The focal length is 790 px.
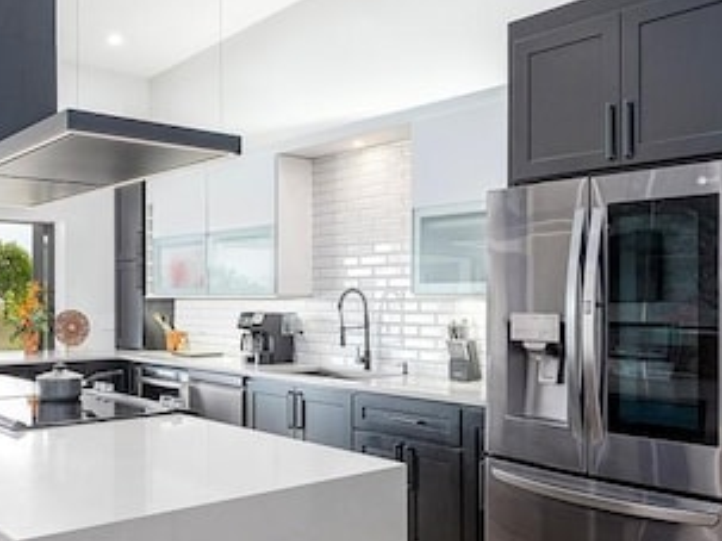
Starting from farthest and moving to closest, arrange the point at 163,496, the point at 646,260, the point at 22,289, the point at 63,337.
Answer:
the point at 22,289 → the point at 63,337 → the point at 646,260 → the point at 163,496

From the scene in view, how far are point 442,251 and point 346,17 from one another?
1.78 m

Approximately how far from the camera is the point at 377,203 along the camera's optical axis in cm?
462

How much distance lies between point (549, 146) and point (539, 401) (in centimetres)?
95

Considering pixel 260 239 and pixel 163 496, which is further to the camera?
pixel 260 239

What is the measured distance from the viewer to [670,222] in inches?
106

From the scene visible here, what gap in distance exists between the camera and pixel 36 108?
2916mm

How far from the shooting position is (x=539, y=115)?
3129mm

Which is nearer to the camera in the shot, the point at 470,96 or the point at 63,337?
the point at 470,96

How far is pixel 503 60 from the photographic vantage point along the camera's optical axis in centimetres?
399

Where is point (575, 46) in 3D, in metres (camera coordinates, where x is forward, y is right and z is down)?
(3.04, 0.77, -0.81)

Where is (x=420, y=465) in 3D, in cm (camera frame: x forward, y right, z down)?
(357, 26, 88)

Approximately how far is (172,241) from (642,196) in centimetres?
360

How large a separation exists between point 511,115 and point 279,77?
2433mm

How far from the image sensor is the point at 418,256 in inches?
156

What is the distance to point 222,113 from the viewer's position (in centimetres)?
576

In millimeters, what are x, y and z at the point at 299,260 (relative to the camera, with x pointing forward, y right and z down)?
(4874, -392, -56)

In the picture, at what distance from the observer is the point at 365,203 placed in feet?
15.4

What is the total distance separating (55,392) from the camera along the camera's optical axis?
2.51 m

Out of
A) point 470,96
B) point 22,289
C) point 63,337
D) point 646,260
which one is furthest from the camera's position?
point 22,289

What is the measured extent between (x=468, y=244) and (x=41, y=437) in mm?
2217

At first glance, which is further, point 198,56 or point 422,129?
point 198,56

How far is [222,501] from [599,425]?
1669 millimetres
